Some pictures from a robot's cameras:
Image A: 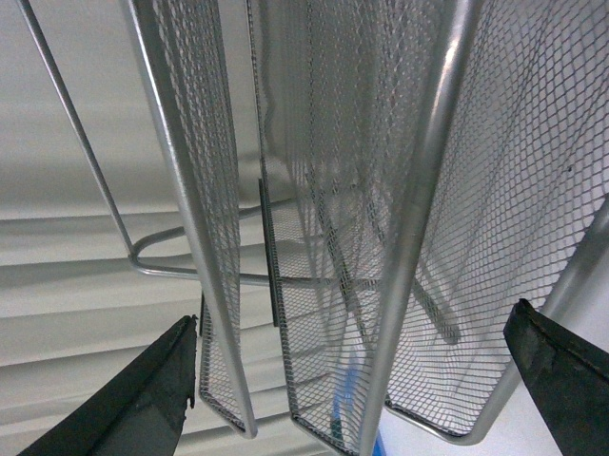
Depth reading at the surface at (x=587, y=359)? 7.7 centimeters
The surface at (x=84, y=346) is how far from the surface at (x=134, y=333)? 7.3 centimeters
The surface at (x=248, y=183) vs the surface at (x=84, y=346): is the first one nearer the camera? Yes
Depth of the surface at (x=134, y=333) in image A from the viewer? 58.2 centimeters
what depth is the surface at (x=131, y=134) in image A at 40.2 centimeters
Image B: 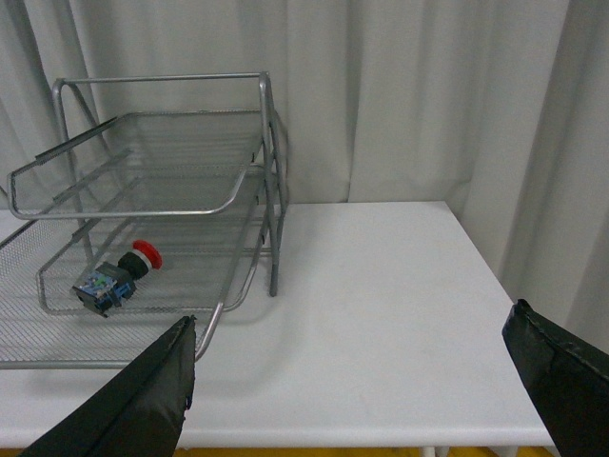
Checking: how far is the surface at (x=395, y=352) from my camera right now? 42.9 centimeters
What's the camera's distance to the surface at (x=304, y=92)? 62.9 centimeters
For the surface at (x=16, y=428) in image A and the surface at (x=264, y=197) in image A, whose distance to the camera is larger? The surface at (x=16, y=428) in image A
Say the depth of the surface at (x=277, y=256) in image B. 56.0 centimeters
